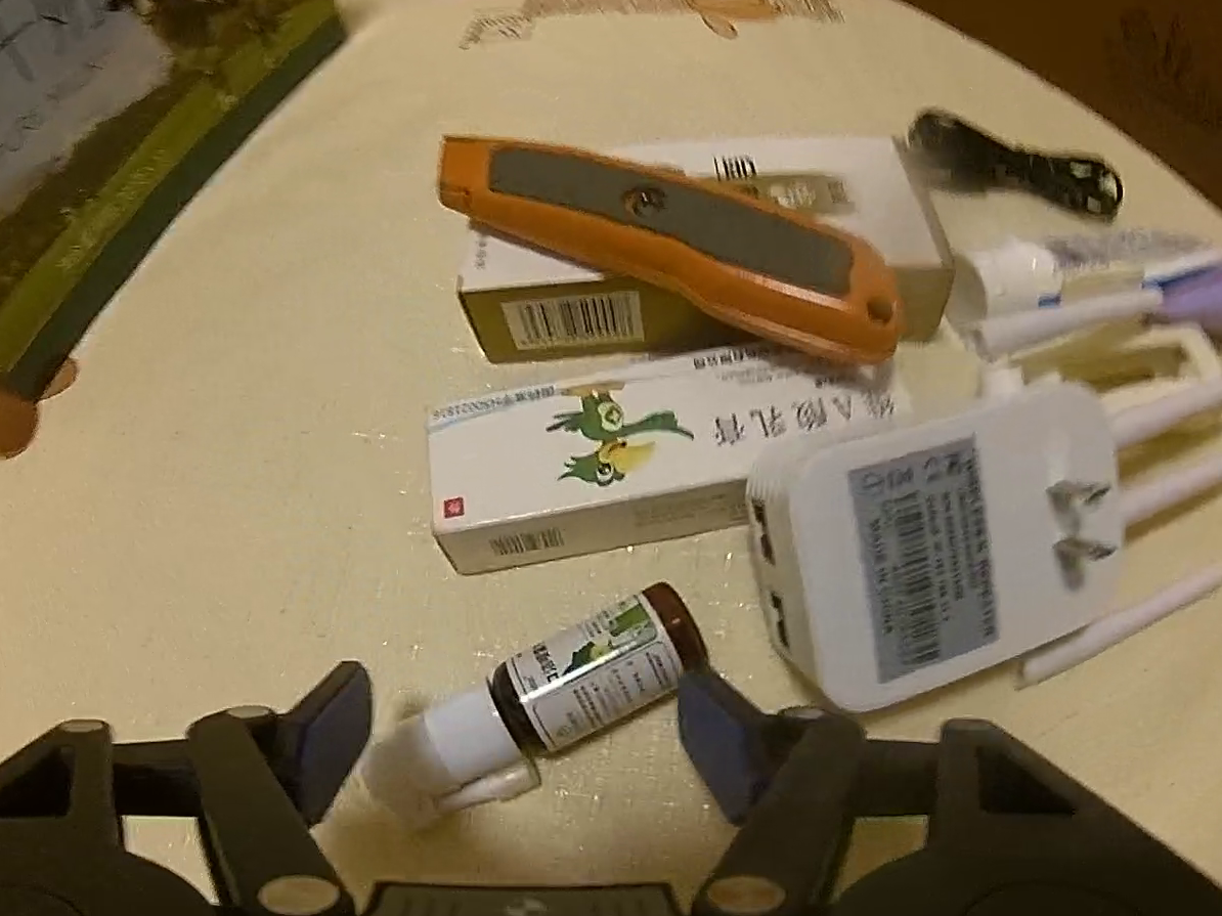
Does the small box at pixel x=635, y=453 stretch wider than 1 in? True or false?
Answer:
true
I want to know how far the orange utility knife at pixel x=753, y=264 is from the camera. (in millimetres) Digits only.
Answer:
172
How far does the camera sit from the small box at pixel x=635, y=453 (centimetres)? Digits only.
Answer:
18.5
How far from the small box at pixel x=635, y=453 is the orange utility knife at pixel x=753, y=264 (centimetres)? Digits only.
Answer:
5.5
